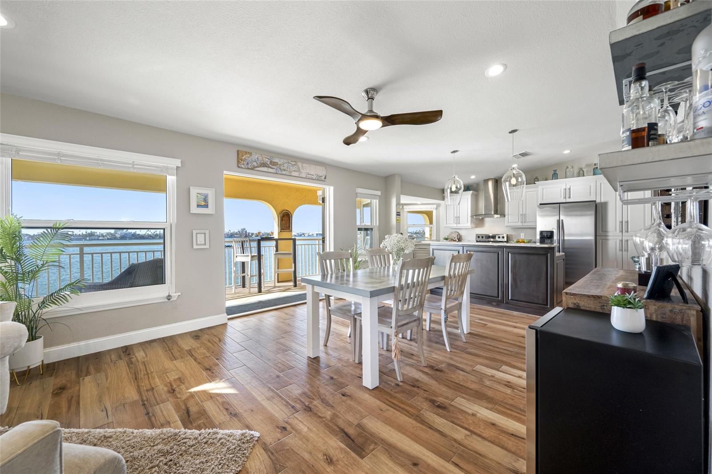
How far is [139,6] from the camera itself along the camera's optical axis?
1604 mm

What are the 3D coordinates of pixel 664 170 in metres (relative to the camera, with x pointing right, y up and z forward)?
(0.72, 0.16, 0.68)

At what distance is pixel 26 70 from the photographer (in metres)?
2.17

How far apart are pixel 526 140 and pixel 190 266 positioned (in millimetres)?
4911

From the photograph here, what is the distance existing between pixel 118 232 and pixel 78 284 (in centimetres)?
62

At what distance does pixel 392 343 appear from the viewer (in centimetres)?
240

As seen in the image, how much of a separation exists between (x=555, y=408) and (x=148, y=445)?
2034 mm

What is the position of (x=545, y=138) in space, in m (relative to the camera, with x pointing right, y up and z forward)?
(2.75, 1.42, 4.23)

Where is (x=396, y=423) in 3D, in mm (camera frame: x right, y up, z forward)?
(253, -1163, 1812)

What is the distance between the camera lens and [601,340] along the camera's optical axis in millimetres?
963

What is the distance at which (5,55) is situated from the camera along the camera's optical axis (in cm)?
200

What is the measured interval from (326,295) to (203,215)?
1957mm

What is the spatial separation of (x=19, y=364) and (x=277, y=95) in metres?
3.08

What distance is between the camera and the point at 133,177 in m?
3.23

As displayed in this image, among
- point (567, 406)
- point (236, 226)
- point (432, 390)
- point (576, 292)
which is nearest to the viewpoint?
point (567, 406)

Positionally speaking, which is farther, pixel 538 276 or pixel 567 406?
pixel 538 276

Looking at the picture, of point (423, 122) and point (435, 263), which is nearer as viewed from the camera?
point (423, 122)

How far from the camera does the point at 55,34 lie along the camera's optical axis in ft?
5.90

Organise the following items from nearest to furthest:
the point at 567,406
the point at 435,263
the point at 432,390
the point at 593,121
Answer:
1. the point at 567,406
2. the point at 432,390
3. the point at 593,121
4. the point at 435,263

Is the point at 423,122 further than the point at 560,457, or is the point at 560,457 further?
the point at 423,122

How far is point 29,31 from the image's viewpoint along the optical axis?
1.77 metres

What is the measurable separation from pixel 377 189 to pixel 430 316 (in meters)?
3.24

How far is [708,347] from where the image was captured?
1027 mm
